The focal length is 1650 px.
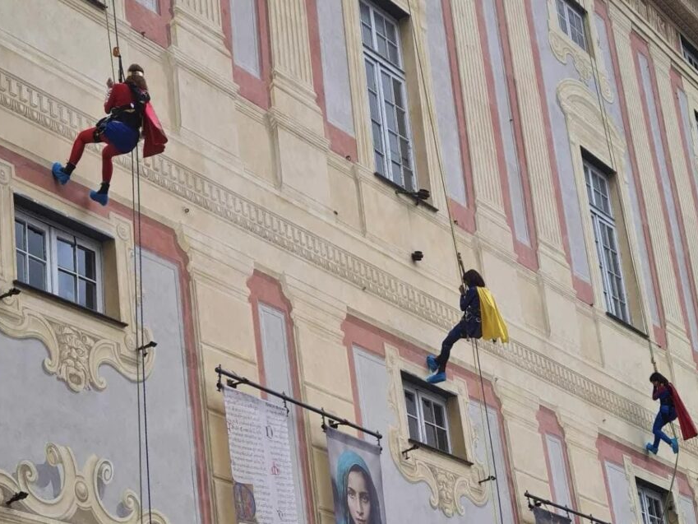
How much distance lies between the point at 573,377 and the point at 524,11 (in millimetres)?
5273

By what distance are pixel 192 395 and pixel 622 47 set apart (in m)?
13.0

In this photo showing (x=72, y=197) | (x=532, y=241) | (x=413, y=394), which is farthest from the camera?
(x=532, y=241)

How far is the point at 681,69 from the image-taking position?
85.7 feet

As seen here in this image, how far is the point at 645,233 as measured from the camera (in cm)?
2232

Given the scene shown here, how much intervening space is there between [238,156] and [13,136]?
285 cm

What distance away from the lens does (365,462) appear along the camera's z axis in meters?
14.4

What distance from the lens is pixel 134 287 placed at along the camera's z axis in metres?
12.9

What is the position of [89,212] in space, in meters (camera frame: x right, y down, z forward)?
(-2.00, -0.38, 12.70)

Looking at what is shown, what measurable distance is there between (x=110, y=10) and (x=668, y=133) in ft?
41.2

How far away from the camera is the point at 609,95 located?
2298 centimetres

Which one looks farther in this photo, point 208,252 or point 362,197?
point 362,197

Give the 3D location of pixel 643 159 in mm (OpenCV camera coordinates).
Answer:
(4120, -1427, 23132)

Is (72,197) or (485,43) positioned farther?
(485,43)

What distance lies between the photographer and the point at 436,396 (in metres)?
16.3

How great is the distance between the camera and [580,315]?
63.9ft

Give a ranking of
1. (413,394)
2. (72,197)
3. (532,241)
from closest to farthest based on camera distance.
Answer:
(72,197), (413,394), (532,241)

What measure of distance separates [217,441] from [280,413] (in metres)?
0.82

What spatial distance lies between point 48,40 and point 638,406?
31.8 feet

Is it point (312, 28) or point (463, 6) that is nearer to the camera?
point (312, 28)

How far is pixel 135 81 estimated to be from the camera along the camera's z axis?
12396 millimetres

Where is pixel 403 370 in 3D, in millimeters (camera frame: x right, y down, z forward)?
(517, 1034, 15735)

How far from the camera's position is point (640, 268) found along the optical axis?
21585 mm
